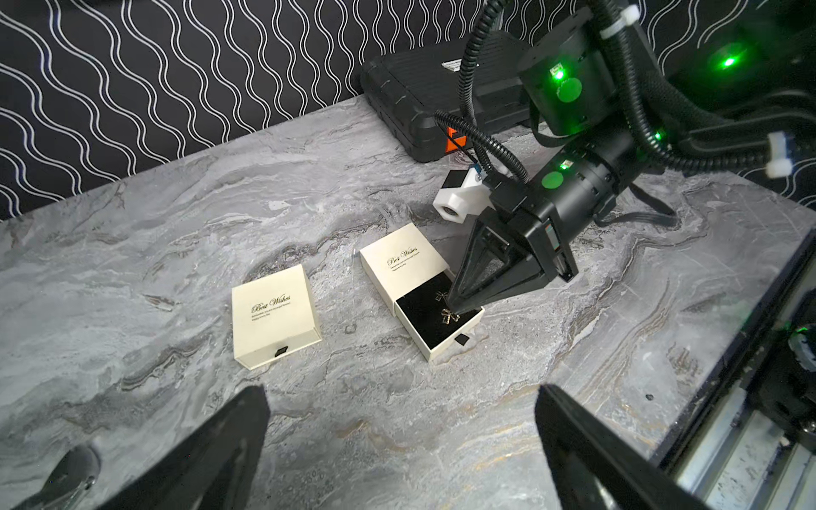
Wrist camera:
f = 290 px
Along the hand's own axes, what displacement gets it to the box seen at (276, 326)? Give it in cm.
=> 12.8 cm to the left, 11.6 cm down, 16.0 cm forward
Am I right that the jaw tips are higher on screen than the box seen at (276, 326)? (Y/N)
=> N
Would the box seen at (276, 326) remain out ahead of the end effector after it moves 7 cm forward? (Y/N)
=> Y
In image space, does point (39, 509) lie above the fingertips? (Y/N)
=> N
